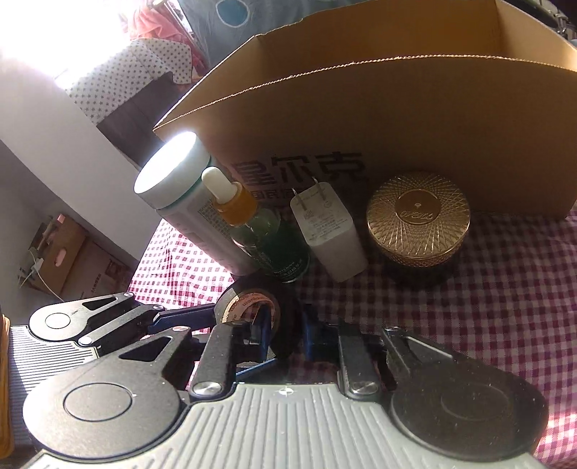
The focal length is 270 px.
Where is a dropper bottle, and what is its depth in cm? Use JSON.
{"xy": [259, 230], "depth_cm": 14.5}
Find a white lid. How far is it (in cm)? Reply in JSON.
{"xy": [175, 168], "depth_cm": 12.7}
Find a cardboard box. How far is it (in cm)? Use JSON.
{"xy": [357, 95], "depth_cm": 11.1}
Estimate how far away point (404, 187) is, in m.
0.132
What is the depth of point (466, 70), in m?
0.075
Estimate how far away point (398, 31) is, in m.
0.206
